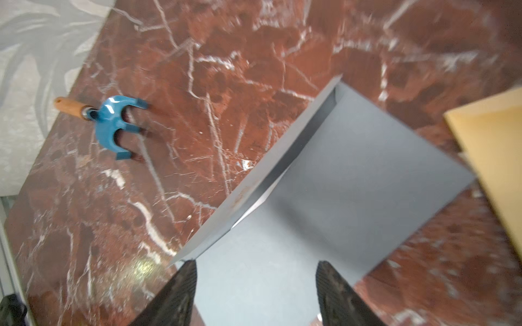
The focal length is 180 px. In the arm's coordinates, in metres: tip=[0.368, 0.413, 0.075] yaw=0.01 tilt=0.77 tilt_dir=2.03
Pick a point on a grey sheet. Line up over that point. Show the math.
Grey sheet: at (367, 182)
Going straight down, the gripper lands at: (284, 247)
Gap right in the image: about 0.062 m
Gap up in the image: about 0.046 m
Image right, in the arm's axes = (cos(yaw), sin(yaw)) = (cos(0.01), sin(0.01)) = (1.000, 0.010)
Image up, in the arm's axes = (-sin(yaw), cos(yaw)) = (-0.010, 1.000)
Move = gap right * image right + gap up * image up = 0.062 * (1.000, 0.010) + 0.046 * (-0.010, 1.000) = (0.062, 0.047) m
Target = tip + move = (0.368, 0.413) + (0.062, 0.047) = (0.430, 0.460) m
Distance to move = sqrt(0.062^2 + 0.047^2) = 0.078 m
Lined up to begin with (within 0.02 m)? 0.078 >= 0.02, so no
